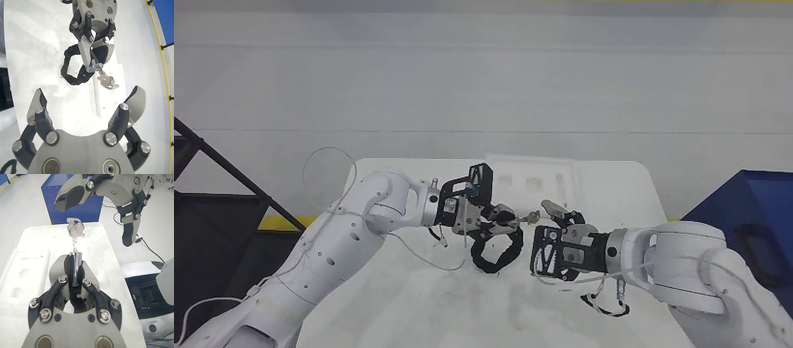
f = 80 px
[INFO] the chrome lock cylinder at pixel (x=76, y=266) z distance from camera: 4.3 inches.
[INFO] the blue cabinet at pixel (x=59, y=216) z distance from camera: 23.5 inches.
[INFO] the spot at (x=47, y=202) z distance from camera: 20.0 inches.
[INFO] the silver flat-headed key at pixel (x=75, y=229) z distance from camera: 4.7 inches.
